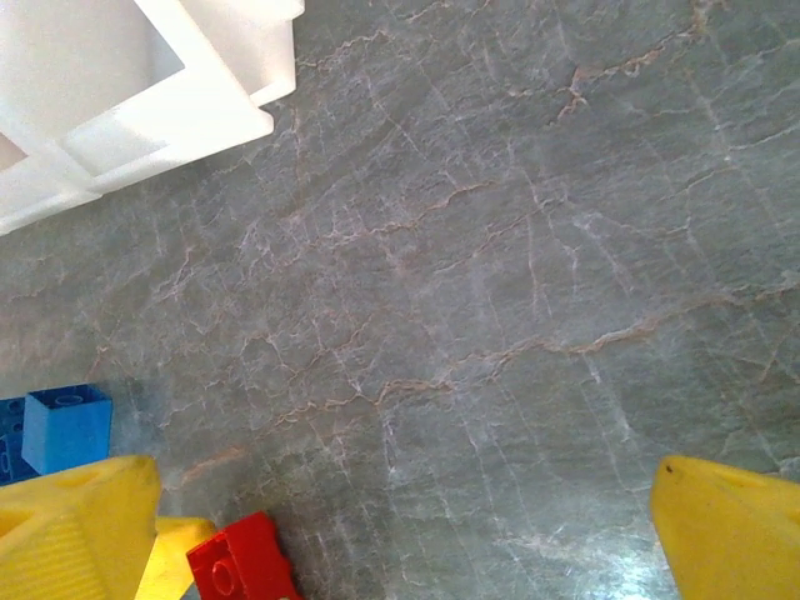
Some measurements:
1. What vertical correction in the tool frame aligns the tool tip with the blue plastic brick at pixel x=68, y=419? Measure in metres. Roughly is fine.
down by 0.10
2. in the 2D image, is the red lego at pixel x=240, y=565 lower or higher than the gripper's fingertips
lower
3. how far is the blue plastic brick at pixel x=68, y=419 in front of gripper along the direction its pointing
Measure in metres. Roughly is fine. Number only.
0.14
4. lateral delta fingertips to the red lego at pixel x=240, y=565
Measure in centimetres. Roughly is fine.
left by 6
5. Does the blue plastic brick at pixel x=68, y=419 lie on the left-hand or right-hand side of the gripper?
left
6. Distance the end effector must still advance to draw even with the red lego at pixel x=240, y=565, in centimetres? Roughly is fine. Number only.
5
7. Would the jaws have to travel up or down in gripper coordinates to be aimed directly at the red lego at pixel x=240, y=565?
down
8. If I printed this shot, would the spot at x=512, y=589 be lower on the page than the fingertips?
yes
